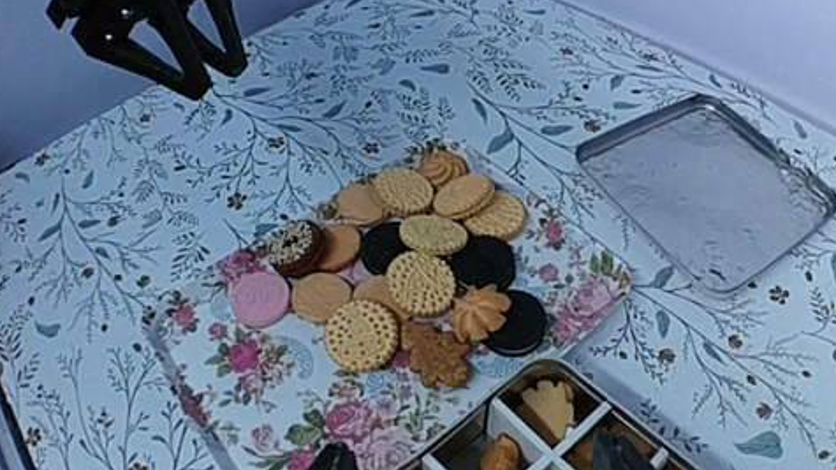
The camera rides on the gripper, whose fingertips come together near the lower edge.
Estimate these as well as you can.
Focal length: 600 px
Prompt: Advance the TCP 120 mm along its approach direction: would it remain short of the flowered tray at (264, 395)? Yes or no?
Response: Yes

Prompt: Does the end effector have to travel left to line up with the flowered tray at (264, 395)? Yes or no?
Response: Yes

Prompt: Teleop check — nudging the hand 400 mm forward, would it still be short of the pink cookie at (261, 294)? Yes or no?
Response: No

Prompt: How far should the hand move laterally to line up with the pink cookie at (261, 294)? (in millimetres) Leave out the unit. Use signs: + is right.
Response: -145

